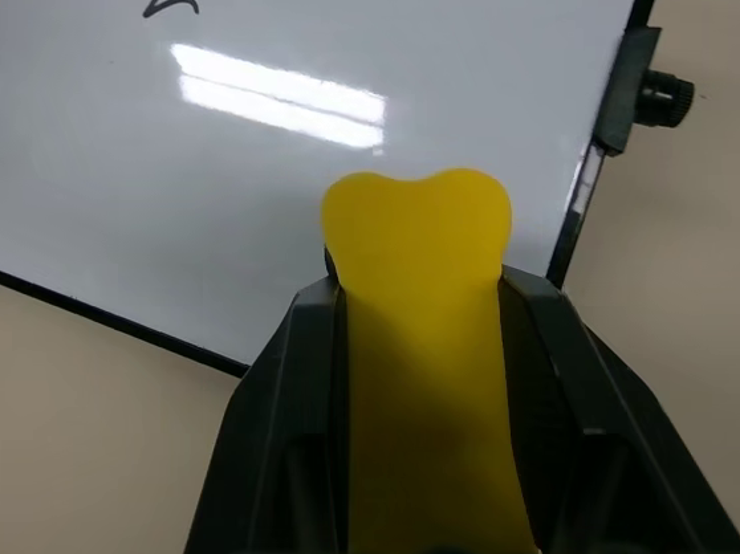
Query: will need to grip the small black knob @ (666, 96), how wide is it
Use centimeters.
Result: ~1.4 cm
